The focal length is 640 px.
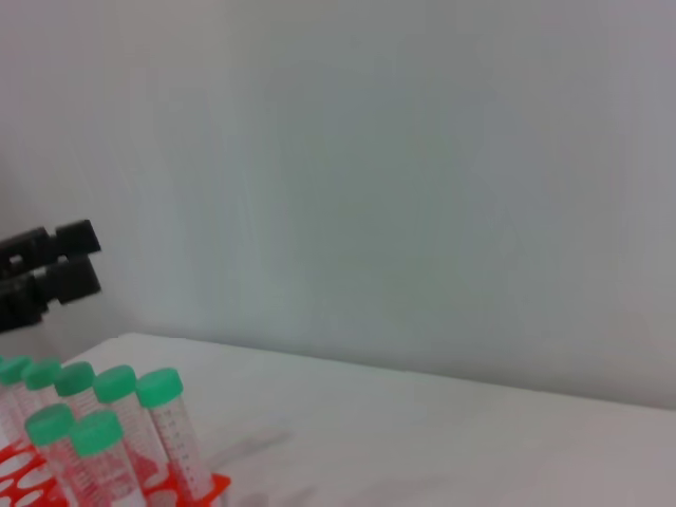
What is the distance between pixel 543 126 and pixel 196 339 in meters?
0.42

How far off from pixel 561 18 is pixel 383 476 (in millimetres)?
270

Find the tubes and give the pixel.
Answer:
[169, 421]

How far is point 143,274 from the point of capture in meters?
0.65

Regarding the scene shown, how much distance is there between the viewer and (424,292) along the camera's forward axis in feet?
1.47

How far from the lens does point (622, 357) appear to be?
382 millimetres

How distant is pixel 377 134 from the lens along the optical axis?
42.0cm

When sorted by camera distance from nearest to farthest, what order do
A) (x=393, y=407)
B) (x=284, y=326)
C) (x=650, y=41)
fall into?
(x=650, y=41)
(x=393, y=407)
(x=284, y=326)

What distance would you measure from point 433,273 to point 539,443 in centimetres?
12.7

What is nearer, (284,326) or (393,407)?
(393,407)

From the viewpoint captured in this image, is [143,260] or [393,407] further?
[143,260]

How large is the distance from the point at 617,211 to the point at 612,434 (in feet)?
0.41

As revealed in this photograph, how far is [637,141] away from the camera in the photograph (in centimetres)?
33.2

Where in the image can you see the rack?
(22, 476)

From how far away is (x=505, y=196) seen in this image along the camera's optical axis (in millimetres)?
384

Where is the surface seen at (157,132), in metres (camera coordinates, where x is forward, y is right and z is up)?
(0.551, -0.160, 0.105)

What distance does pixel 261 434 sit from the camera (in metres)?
0.45

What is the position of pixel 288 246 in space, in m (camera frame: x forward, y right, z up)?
(0.511, -0.045, 0.007)

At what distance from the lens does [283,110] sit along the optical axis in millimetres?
459
